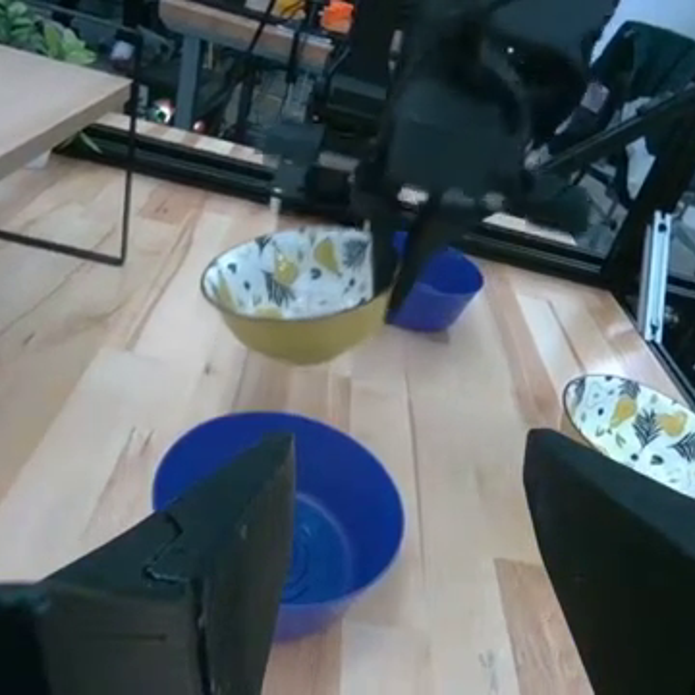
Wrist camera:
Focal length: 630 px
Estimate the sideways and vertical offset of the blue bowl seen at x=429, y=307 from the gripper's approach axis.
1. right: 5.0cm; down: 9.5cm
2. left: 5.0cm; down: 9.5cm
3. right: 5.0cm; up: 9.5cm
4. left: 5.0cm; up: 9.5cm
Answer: 1.
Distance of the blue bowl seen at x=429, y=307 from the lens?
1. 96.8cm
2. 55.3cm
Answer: 2.
